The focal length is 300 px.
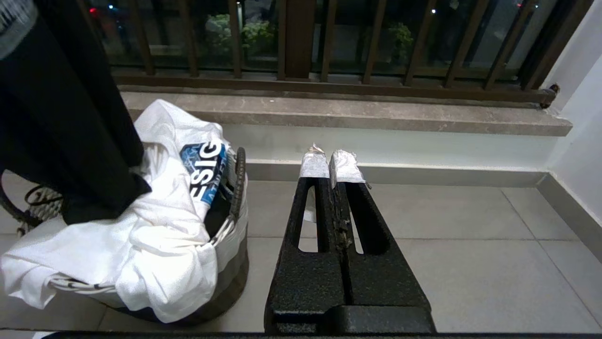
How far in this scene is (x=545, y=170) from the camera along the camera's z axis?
979 millimetres

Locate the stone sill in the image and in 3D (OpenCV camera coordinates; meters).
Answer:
(376, 113), at (0.206, -0.158, 0.857)

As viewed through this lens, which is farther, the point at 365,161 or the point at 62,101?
the point at 365,161

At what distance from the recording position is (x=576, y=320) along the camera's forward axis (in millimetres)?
714

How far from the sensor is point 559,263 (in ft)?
2.70

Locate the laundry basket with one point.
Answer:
(235, 263)

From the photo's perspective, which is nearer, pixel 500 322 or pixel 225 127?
pixel 500 322

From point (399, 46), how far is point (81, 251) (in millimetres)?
857

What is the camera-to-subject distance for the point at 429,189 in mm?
1002

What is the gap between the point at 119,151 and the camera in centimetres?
46.3

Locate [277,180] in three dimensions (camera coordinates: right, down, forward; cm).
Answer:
(-8.6, 3.3, 100.4)

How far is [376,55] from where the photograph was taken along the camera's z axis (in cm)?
86.2

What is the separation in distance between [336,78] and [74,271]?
2.447 feet

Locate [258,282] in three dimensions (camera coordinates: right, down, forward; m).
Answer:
(-0.110, 0.273, 0.739)

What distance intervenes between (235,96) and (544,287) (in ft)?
3.17

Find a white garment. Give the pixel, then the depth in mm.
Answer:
[155,245], 413 mm

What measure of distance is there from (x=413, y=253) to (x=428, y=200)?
8.44 inches

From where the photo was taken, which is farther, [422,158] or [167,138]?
[422,158]

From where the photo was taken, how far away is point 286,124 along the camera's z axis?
2.808 ft

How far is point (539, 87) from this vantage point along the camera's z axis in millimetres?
903
